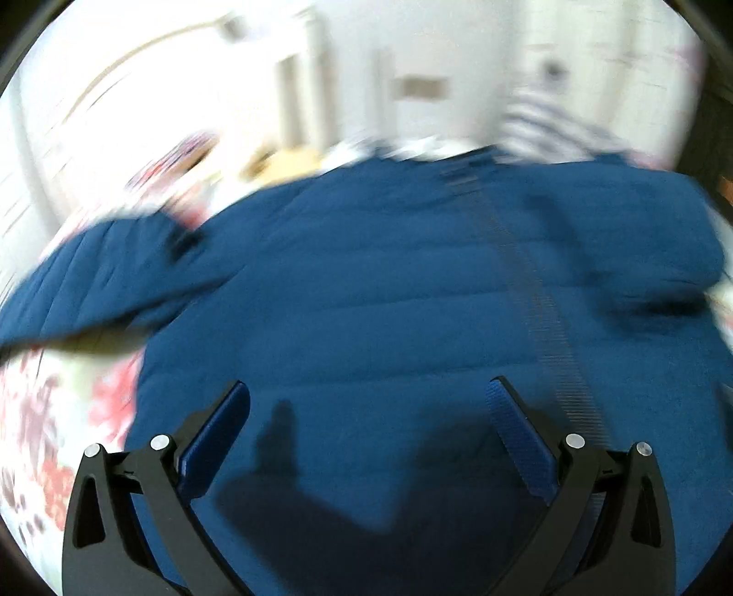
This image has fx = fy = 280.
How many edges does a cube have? A cube has twelve edges.
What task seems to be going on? A gripper seems to be about to handle or fold a jacket laid out on floral fabric.
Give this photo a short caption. Blue jacket spread out beneath an open gripper
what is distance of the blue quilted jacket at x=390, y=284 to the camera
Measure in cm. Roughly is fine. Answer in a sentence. That's 18 centimetres.
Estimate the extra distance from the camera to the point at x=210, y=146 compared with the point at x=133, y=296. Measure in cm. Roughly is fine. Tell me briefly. By about 54 centimetres.
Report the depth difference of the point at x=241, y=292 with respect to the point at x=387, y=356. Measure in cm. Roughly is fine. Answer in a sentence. The point at x=241, y=292 is 4 centimetres farther back.
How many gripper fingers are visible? Two fingers
